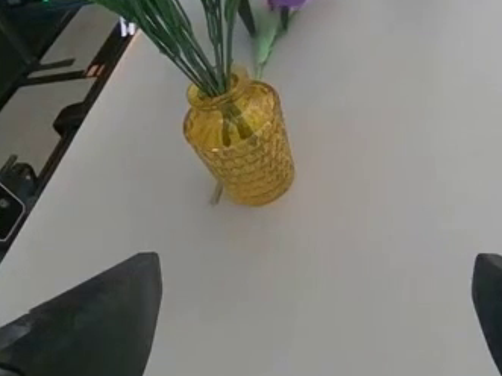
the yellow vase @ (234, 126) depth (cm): 33.7
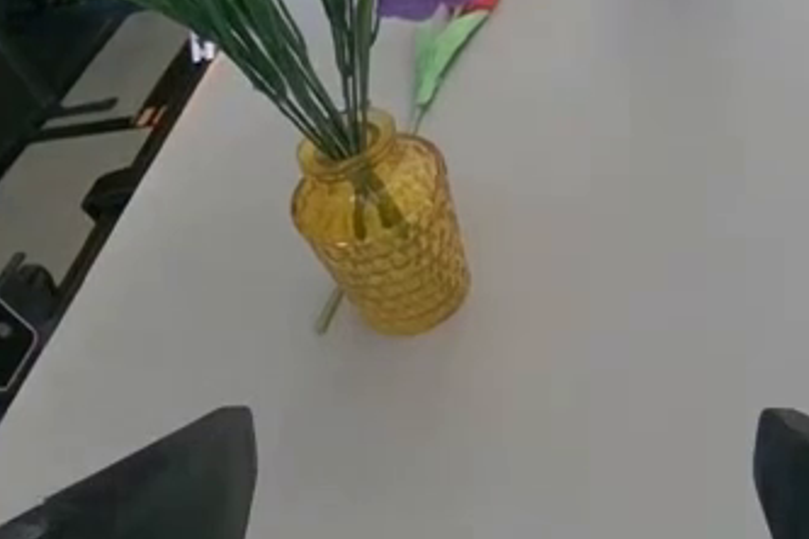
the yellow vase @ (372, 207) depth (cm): 33.7
